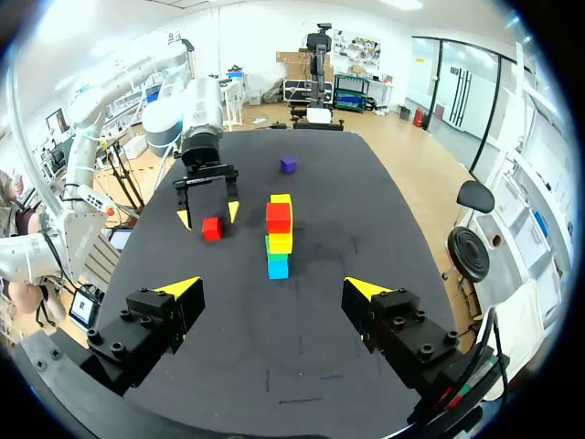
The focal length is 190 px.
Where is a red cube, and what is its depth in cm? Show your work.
Position in the image: (277, 210)
Endpoints: (278, 203), (278, 232)
Size in pixels = 232 - 203 = 29 px
Physical size: about 3.7 cm
Distance from the camera = focal length * physical size / size in pixels = 190 * 3.7 / 29 = 24.2 cm
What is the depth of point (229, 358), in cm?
20.8
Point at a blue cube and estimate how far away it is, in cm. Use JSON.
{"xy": [277, 267], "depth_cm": 28.9}
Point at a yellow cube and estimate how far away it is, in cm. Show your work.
Position in the image: (279, 241)
Endpoints: (269, 243), (292, 243)
Size in pixels = 292 - 269 = 23 px
Physical size: about 3.0 cm
Distance from the camera = focal length * physical size / size in pixels = 190 * 3.0 / 23 = 24.8 cm
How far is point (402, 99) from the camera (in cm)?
356.8
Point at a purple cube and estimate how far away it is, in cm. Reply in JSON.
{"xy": [287, 164], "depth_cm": 48.2}
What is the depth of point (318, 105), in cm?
231.5
